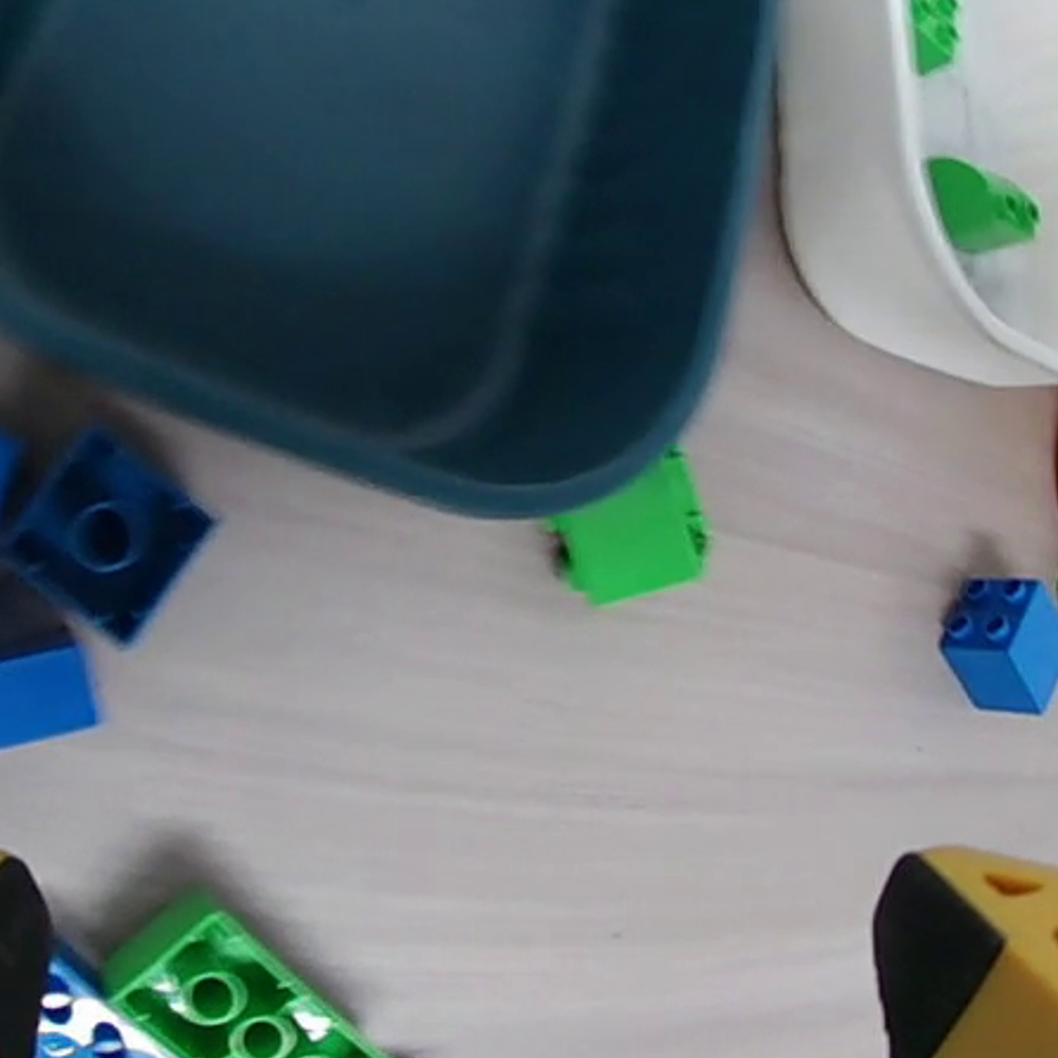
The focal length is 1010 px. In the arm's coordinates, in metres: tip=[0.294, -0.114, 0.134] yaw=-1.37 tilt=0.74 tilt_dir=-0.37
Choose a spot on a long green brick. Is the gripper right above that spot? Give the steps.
Long green brick: at (250, 1018)
Going straight down, the gripper lands at: (168, 748)
Offset right in the picture ≈ 0.010 m
Offset up in the picture ≈ -0.057 m
Picture right, in the arm's axes = (cos(yaw), sin(yaw)) = (cos(-1.37), sin(-1.37)) = (0.199, -0.980)
Picture up, in the arm's axes = (-sin(yaw), cos(yaw)) = (0.980, 0.199)
Move = offset right × picture right + offset up × picture up = 0.010 × (0.199, -0.980) + (-0.057) × (0.980, 0.199) = (-0.054, -0.021) m
New position = tip + move = (0.294, -0.114) + (-0.054, -0.021) = (0.240, -0.135) m
Distance to move = √((-0.054)² + (-0.021)²) = 0.058 m
Lined up (within 0.02 m)? 0.058 ≥ 0.02, so no
